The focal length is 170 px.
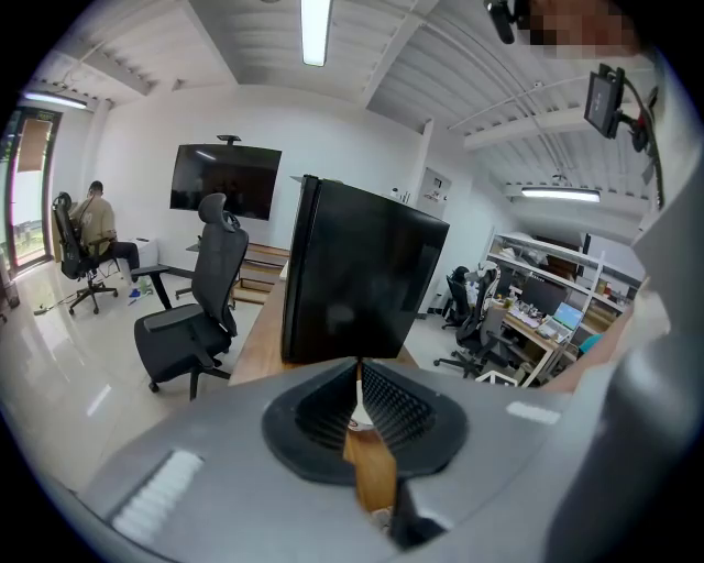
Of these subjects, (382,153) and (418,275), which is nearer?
(418,275)

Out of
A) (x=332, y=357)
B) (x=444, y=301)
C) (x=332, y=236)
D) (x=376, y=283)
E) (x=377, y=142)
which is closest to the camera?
(x=332, y=236)

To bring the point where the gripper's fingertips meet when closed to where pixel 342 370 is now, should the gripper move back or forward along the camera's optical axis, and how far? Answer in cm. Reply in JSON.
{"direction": "back", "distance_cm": 1.8}

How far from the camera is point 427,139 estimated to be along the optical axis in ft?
5.552

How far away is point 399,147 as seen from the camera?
1795 millimetres

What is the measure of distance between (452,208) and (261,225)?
2.549 m

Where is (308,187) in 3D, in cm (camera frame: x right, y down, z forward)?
(-9.1, -18.4, 29.9)

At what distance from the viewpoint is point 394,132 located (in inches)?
67.50

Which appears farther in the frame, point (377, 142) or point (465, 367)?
point (377, 142)

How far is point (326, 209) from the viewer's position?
0.318m

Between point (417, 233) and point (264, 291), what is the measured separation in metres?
2.151

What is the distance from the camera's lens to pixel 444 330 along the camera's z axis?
7.895 ft

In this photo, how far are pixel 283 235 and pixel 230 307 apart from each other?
1042mm

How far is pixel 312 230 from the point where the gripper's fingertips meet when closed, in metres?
0.282

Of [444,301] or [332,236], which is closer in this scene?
[332,236]

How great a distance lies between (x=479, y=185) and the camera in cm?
220.5

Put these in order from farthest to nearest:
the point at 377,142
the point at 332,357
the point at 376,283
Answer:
1. the point at 377,142
2. the point at 332,357
3. the point at 376,283

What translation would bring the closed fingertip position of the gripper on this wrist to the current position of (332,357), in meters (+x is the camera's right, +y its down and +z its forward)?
(-0.073, 0.181, 0.358)

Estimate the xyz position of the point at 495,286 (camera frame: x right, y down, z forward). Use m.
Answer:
(1.290, 0.062, 1.251)

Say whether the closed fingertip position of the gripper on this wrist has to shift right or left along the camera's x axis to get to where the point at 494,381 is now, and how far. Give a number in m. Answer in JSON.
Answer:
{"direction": "right", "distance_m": 0.238}

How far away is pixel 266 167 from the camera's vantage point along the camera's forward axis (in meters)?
1.293

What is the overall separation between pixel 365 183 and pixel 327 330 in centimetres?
197.2

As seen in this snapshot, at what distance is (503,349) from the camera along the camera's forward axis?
1132 mm

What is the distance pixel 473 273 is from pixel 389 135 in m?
1.948

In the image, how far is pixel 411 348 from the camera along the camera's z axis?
71.78 inches

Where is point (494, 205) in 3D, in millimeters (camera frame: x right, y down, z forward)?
(2585, -1382, 2374)

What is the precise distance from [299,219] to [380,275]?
0.734 ft
